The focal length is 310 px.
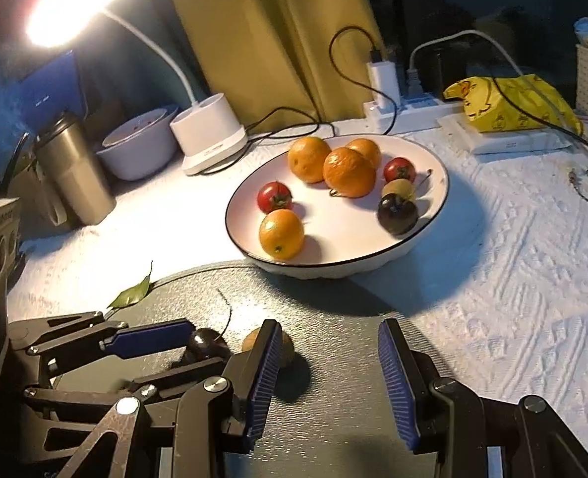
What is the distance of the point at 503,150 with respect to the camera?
0.798 ft

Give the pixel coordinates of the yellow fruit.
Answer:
[287,350]

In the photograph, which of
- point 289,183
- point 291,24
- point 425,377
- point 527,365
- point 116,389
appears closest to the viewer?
point 425,377

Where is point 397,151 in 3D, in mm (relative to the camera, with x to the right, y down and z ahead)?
(93, -81, 261)

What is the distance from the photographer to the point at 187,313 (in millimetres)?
212

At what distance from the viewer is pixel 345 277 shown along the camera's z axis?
7.68 inches

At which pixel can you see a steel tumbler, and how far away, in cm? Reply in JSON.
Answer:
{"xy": [71, 176], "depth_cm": 33.5}

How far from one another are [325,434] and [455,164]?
0.834ft

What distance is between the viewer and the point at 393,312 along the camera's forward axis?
0.541 feet

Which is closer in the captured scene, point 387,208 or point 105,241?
point 387,208

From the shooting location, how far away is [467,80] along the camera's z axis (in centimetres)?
25.8

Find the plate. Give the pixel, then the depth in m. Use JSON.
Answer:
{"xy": [433, 201], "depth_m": 0.197}

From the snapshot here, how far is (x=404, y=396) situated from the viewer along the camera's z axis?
0.075m

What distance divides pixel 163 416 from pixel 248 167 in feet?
1.092

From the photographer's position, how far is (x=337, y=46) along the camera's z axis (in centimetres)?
33.3

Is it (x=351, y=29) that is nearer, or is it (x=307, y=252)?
(x=307, y=252)

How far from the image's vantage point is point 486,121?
240mm

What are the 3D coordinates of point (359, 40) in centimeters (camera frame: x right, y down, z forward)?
(7.4, -24.9, 31.7)

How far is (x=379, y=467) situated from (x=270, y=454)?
0.173ft

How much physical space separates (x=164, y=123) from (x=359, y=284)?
378 millimetres
